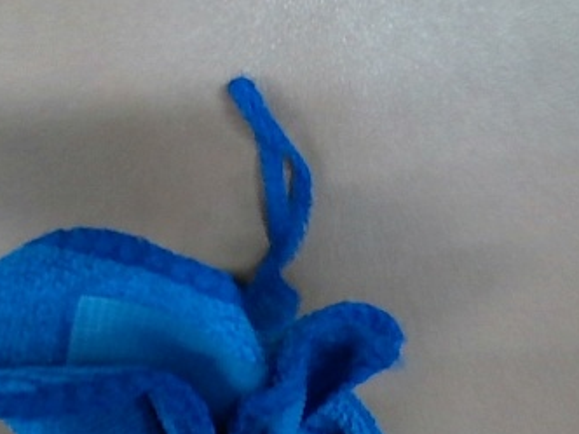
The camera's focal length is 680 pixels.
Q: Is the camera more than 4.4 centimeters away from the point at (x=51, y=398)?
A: Yes.
